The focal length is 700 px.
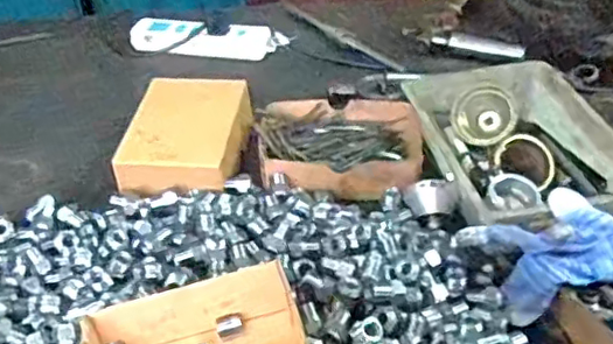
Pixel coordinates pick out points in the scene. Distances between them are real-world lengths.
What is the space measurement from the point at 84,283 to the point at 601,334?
42.6 cm

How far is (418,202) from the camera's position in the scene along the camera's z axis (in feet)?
2.329

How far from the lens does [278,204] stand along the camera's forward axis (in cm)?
69.4

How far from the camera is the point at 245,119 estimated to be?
81.1 cm

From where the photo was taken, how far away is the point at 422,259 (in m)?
0.618

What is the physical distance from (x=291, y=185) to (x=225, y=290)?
8.02 inches

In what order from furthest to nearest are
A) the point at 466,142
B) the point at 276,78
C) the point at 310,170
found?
the point at 276,78
the point at 466,142
the point at 310,170

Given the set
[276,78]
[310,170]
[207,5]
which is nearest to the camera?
[310,170]

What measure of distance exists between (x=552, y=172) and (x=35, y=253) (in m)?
0.516

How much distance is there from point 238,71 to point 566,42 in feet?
1.568

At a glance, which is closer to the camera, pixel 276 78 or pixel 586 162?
pixel 586 162

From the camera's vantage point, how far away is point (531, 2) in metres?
1.083

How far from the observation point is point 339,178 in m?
0.724

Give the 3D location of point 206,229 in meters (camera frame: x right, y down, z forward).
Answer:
(-0.096, 0.055, 0.661)

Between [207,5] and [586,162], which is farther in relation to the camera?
[207,5]

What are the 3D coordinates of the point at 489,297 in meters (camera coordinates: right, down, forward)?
(0.157, 0.108, 0.612)

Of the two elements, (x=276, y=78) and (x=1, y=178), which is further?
(x=276, y=78)

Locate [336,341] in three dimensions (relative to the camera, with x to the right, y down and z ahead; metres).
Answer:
(0.024, 0.134, 0.554)

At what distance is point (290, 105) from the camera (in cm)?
80.0

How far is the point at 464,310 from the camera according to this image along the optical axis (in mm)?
600

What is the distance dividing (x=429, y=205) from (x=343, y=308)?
17.5 cm

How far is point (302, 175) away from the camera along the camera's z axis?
28.63 inches

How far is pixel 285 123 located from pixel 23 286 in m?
0.330
